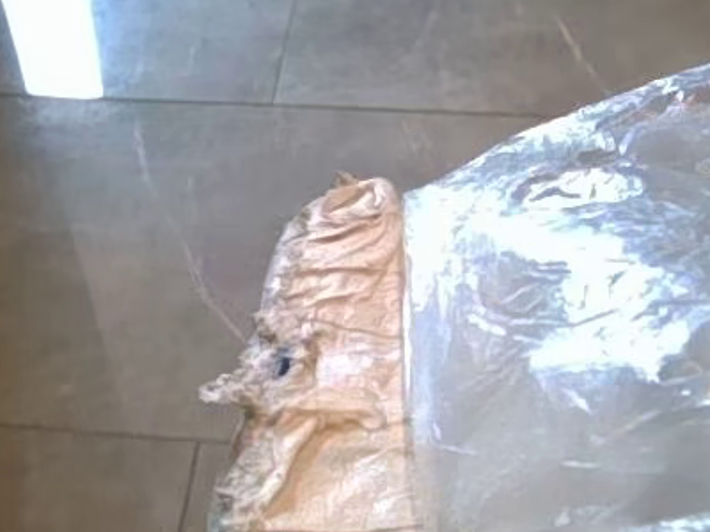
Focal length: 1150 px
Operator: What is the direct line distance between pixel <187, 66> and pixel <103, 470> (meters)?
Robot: 0.505
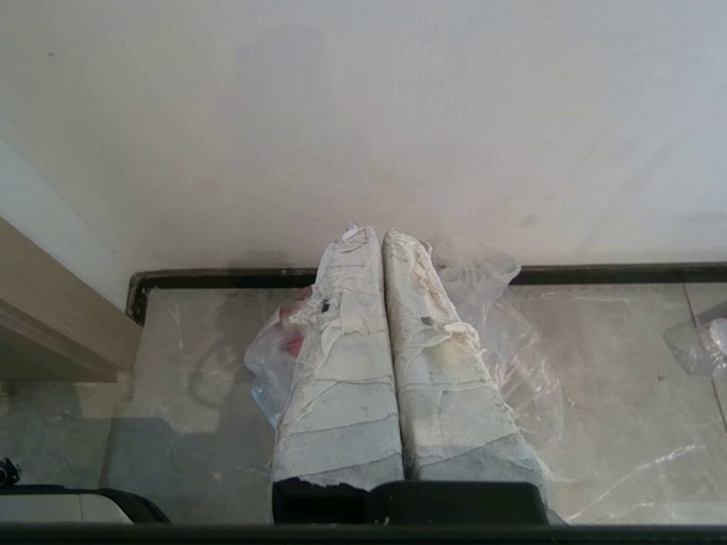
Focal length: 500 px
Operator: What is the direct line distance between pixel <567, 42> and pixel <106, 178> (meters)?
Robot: 0.469
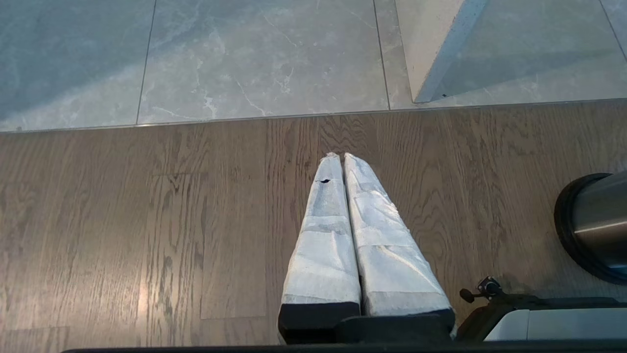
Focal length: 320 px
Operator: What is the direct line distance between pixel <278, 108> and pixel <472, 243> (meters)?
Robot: 0.533
